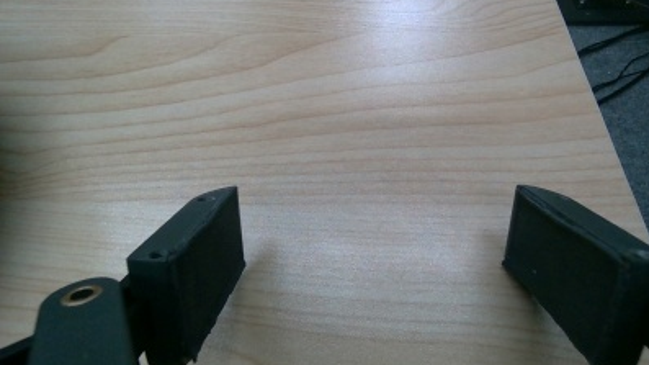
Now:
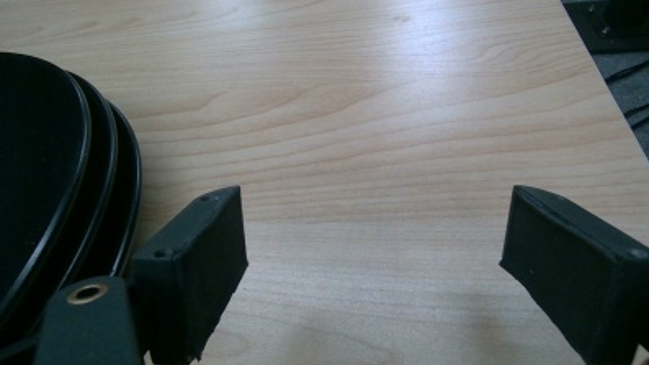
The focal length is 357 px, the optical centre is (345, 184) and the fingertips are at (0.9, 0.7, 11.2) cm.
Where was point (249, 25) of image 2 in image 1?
out of view
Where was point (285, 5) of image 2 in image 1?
out of view
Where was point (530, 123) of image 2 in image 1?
[485, 91]
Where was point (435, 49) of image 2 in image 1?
out of view
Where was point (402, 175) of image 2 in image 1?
[327, 149]
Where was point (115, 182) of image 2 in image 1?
out of view
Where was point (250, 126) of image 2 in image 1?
[152, 80]
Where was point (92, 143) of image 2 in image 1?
out of view
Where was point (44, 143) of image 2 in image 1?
out of view
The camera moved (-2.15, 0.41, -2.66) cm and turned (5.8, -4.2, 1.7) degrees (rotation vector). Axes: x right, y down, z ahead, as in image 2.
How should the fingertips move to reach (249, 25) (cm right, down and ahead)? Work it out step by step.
Match in image 1: out of view, so can't triangulate
Depth by eye ~ 24.3 cm
Right of the camera = (x - centre x) * depth / focal length = (249 - 345) * 24.3 / 357 = -6.5 cm
Down from the camera = (y - centre y) * depth / focal length = (25 - 184) * 24.3 / 357 = -10.8 cm
Offset = (right, down, depth) - fingertips = (-6.5, -10.8, 24.3) - (0.9, 0.7, 11.2) = (-7.4, -11.5, 13.1) cm
Would the fingertips close on that exact spot? no
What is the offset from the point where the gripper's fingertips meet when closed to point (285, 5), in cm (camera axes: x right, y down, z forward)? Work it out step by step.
Match in image 1: out of view, so can't triangulate
Depth by eye ~ 25.2 cm
Right of the camera = (x - centre x) * depth / focal length = (285 - 345) * 25.2 / 357 = -4.2 cm
Down from the camera = (y - centre y) * depth / focal length = (5 - 184) * 25.2 / 357 = -12.6 cm
Offset = (right, down, depth) - fingertips = (-4.2, -12.6, 25.2) - (0.9, 0.7, 11.2) = (-5.1, -13.3, 14.0) cm
Would the fingertips close on that exact spot? no
